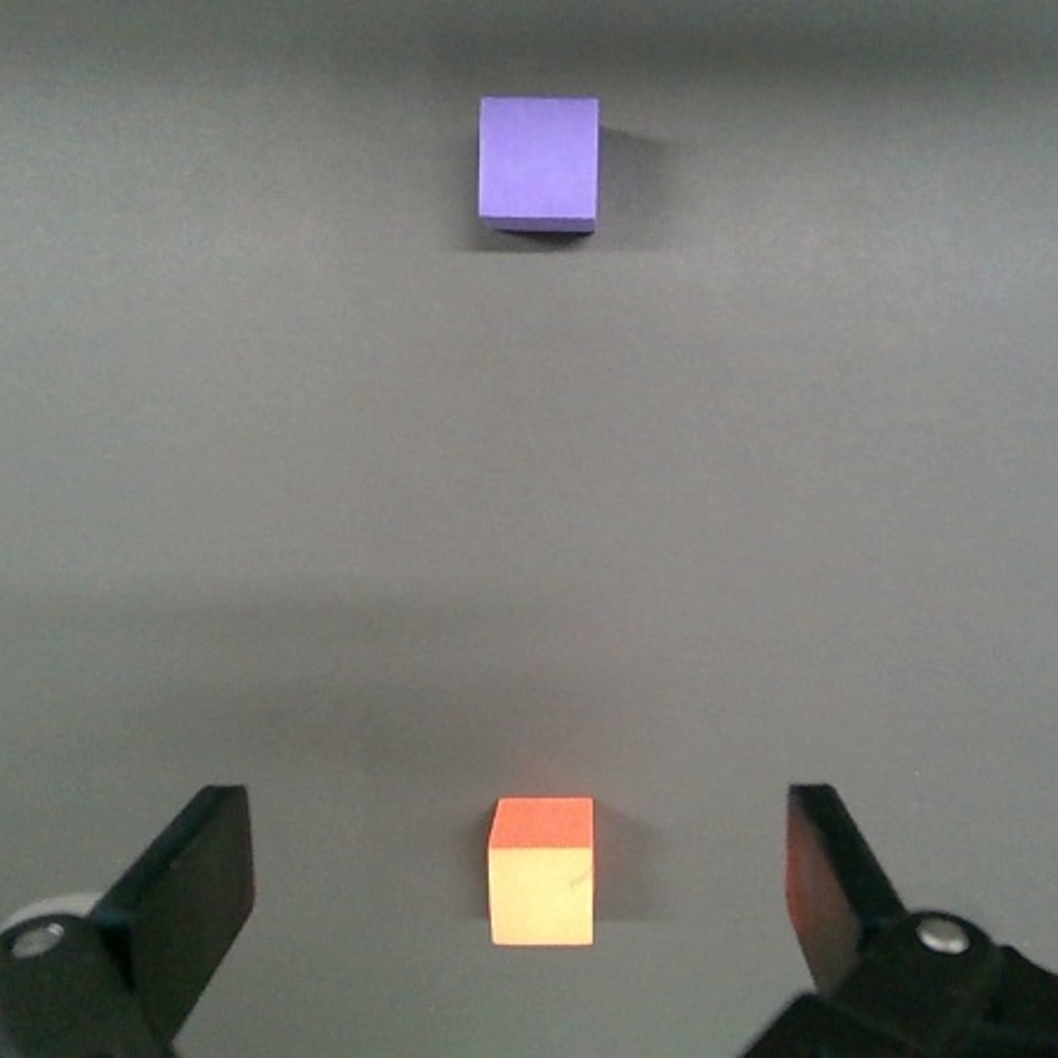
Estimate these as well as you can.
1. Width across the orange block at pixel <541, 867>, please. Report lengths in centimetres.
Approximately 6.3 cm.
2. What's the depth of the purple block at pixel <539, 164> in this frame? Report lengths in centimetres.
It's roughly 47.2 cm from the lens.
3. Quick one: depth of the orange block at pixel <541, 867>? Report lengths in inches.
It's 21.0 in away.
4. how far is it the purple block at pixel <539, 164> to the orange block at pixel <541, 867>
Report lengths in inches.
Looks like 15.5 in.
